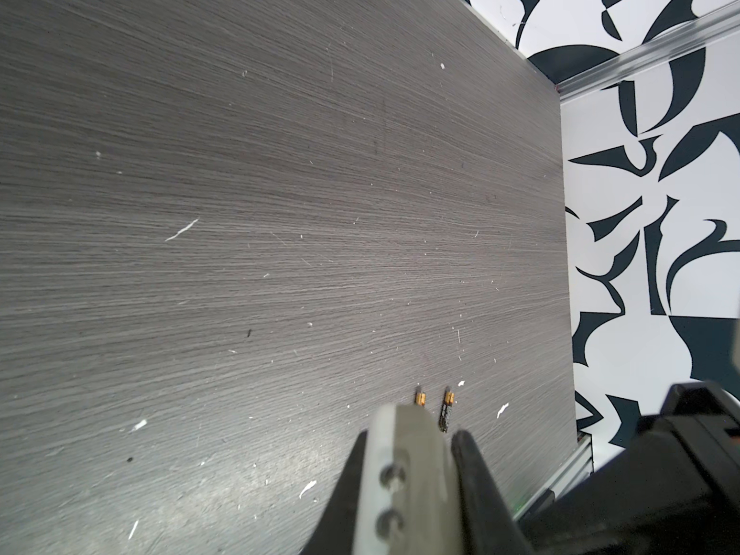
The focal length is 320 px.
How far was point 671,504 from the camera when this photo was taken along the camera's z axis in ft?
0.268

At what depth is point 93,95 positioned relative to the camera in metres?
0.211

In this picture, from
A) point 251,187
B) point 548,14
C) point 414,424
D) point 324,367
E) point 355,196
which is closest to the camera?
point 414,424

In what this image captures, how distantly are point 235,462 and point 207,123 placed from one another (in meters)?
0.229

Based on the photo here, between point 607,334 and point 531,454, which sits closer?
point 531,454

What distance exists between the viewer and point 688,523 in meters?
0.085

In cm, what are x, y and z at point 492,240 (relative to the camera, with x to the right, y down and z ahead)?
(18.6, -5.3, 46.0)

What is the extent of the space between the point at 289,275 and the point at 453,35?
38.2cm

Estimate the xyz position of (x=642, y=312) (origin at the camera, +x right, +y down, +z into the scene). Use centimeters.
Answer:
(54.3, 6.6, 57.4)

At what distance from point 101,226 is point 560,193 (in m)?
0.702

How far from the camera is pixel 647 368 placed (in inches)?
22.50

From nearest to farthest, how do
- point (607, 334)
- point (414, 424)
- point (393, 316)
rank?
point (414, 424), point (393, 316), point (607, 334)

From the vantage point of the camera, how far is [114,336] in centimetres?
21.6

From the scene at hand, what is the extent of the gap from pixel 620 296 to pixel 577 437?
0.952ft

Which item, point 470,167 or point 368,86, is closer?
point 368,86

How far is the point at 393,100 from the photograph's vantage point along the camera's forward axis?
35.1 centimetres

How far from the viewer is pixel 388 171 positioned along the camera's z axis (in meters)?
0.344

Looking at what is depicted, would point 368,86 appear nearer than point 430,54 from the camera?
Yes

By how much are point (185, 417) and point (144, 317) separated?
0.067 meters

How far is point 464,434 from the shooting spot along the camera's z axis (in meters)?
0.089

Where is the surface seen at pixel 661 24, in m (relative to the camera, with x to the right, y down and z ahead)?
(0.520, -0.423, 0.495)

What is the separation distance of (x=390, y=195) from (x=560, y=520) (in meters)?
0.298

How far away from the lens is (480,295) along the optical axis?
43.9cm
